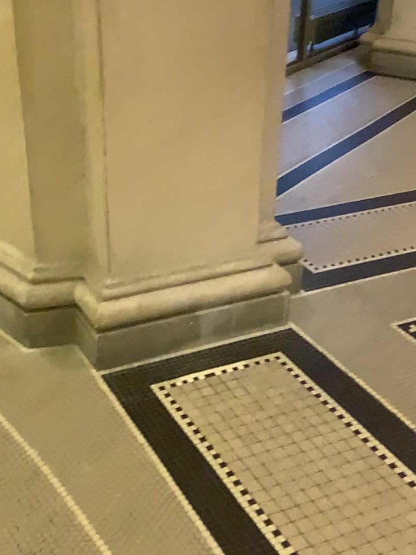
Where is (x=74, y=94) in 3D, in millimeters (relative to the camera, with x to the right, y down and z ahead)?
(-402, -547, 2468)

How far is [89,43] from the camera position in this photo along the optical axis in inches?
92.2

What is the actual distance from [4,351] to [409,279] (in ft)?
5.21

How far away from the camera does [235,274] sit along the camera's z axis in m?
2.75

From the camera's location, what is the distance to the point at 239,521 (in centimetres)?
199

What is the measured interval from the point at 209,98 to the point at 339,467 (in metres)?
1.14

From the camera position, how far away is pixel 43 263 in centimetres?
268

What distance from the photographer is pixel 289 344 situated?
9.05ft

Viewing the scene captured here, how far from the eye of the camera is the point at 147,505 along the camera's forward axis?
203 cm

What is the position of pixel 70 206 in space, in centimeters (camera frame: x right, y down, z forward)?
(-44, -23, 263)

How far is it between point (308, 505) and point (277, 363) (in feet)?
2.20

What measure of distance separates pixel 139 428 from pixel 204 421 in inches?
7.6

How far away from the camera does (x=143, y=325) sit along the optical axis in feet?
8.66

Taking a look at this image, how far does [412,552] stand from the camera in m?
1.92

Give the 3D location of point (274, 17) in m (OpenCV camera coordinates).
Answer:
(0.19, -0.77, 2.48)

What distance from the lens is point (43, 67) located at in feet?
7.90
